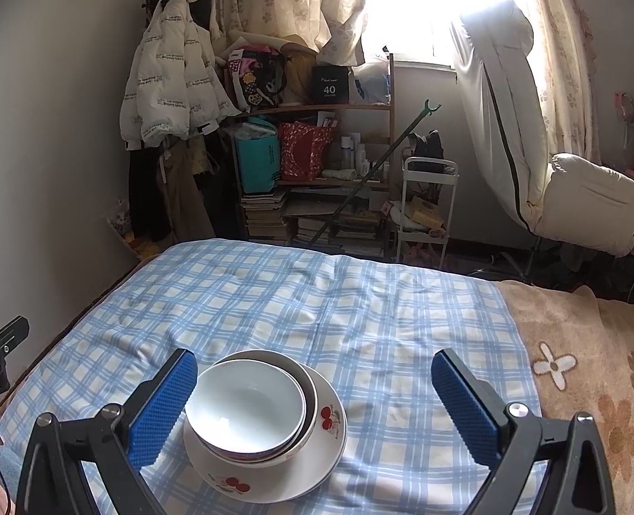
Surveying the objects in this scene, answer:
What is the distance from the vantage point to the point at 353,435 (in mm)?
273

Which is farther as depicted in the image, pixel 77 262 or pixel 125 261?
pixel 125 261

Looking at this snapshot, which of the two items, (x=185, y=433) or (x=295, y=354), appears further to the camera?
(x=295, y=354)

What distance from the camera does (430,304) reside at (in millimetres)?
468

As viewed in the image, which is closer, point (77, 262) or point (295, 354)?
point (295, 354)

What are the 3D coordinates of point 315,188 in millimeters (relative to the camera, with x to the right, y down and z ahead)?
(-5, -301, 1191)

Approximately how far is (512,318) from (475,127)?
728 millimetres

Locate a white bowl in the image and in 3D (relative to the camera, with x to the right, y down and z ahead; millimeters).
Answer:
(248,407), at (-68, 147, 241)

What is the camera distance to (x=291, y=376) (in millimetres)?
272

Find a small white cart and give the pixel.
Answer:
[428,206]

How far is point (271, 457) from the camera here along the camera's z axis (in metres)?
0.19

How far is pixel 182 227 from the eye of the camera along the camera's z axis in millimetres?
1217

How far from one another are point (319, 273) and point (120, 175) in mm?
1216

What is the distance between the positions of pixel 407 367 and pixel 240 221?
1118mm

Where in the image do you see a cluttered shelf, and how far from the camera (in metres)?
[315,174], 1.151 metres

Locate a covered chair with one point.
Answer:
(587,206)

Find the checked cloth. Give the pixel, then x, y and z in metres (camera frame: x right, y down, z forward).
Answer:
(361,314), at (0.072, 0.093, 0.442)

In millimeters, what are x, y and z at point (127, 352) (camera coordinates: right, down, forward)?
(-318, 155, 370)

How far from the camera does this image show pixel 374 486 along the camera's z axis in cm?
21.3

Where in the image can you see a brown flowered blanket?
(596, 378)

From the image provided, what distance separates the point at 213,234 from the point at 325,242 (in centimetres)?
53.2

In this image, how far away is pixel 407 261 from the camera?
116.2 centimetres

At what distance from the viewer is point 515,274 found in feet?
3.38
